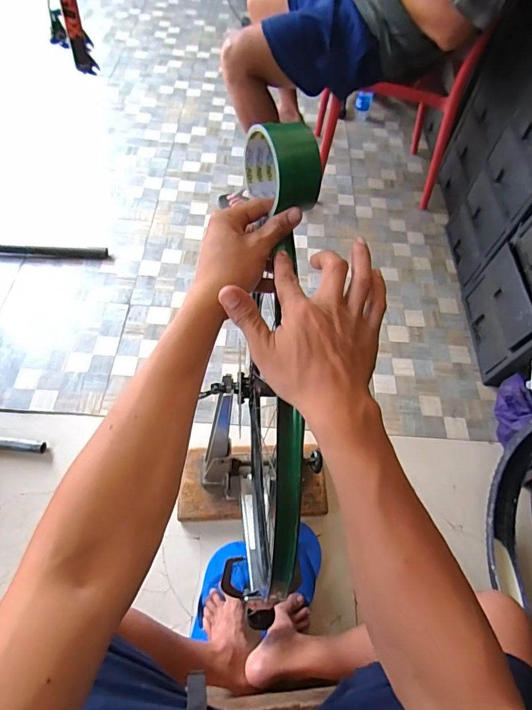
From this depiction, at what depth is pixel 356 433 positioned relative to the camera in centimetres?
31.6

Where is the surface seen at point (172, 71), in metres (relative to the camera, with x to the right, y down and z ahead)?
(-0.491, -1.493, 2.203)

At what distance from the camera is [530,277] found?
1174 mm

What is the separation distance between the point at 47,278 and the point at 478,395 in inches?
57.78

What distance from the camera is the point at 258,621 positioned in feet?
2.62

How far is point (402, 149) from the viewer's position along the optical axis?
196.7cm

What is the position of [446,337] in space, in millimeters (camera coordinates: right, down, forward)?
(612, -61, 1420)

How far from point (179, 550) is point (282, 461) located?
77.8cm

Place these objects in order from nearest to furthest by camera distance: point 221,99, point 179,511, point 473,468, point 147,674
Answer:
point 147,674
point 179,511
point 473,468
point 221,99

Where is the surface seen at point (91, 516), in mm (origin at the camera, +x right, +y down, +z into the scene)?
(-118, 109, 282)

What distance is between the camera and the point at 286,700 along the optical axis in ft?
1.91

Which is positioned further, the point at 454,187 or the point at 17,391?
the point at 454,187

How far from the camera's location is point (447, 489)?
3.769 feet

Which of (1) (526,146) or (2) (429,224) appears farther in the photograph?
(2) (429,224)

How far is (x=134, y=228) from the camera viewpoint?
159.2cm

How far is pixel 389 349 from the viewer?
140.5 centimetres

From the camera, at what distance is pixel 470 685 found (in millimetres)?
271

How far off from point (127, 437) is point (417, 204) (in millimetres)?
1757

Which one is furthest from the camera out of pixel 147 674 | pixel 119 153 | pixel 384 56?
pixel 119 153

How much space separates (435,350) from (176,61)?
6.843ft

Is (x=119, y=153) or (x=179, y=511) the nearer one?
(x=179, y=511)

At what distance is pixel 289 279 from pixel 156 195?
59.13 inches

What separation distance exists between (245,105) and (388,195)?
0.72 m
